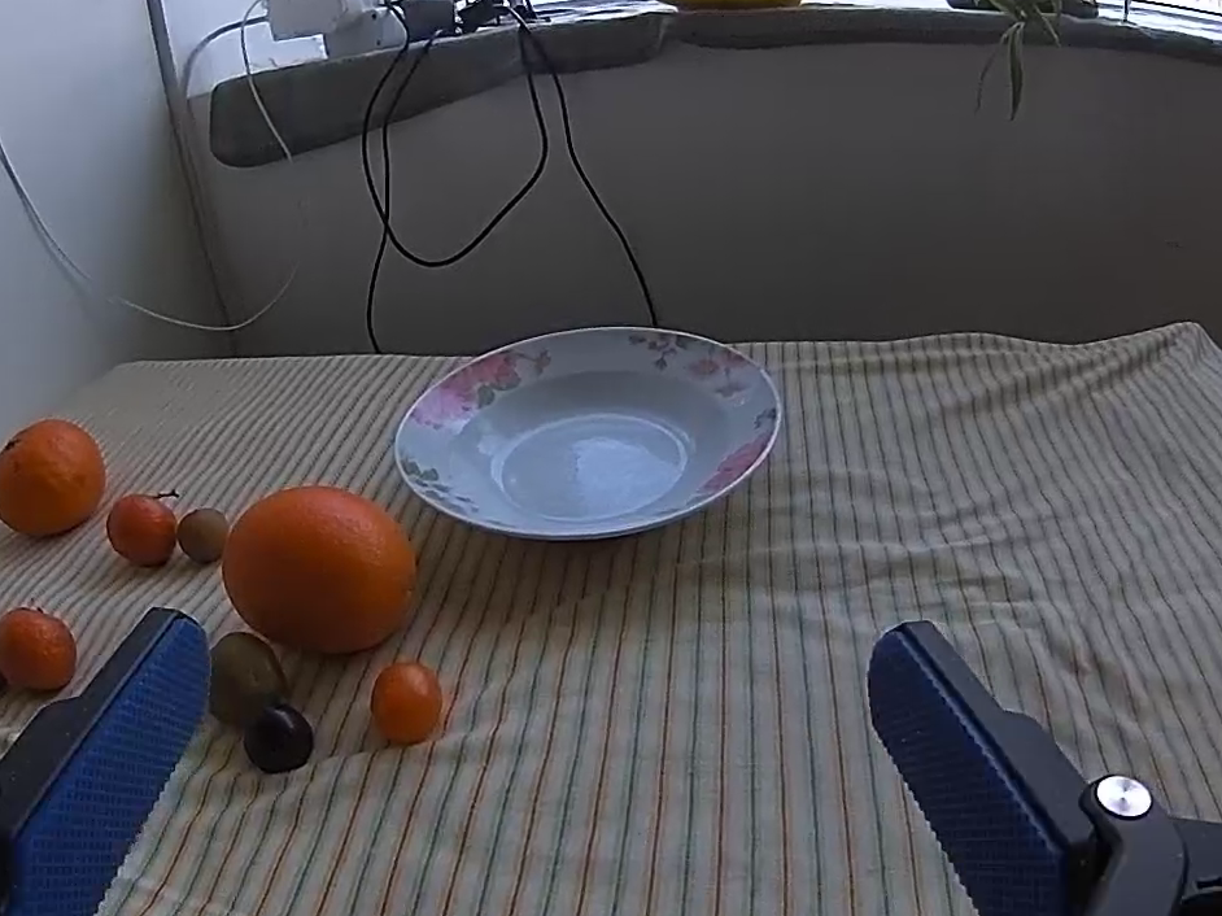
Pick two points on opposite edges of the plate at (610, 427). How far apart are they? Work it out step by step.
True size ≈ 17.5 cm
Edge pixels: (397, 461), (779, 406)
Size in pixels = √((779 - 397)² + (461 - 406)²) = 386 px
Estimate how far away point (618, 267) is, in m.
0.664
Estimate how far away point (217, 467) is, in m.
0.440
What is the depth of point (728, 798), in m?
0.214
